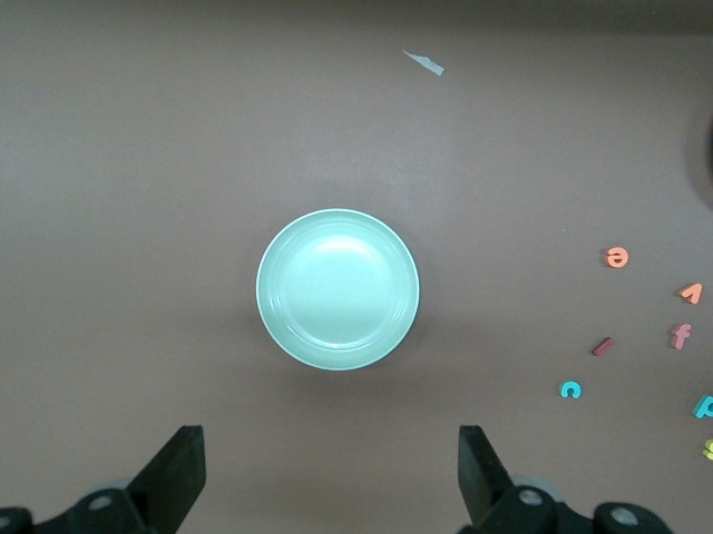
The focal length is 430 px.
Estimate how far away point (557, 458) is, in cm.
55.8
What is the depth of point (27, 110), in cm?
53.7
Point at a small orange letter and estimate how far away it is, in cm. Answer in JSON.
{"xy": [617, 256], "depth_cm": 53.1}
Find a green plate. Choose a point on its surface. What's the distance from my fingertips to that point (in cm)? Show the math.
Where the fingertips would meet: pixel (332, 434), depth ≈ 16.4 cm
Green plate: pixel (338, 275), depth ≈ 53.9 cm
Forward = object depth - fingertip depth = 53.9 - 16.4 = 37.5 cm
Right of the fingertips ≈ -1.7 cm
Down from the fingertips ≈ -5.8 cm
Straight-line distance = √(forward² + right² + down²) = √(37.5² + (-1.7)² + (-5.8)²) = 38.0 cm
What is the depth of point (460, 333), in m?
0.548
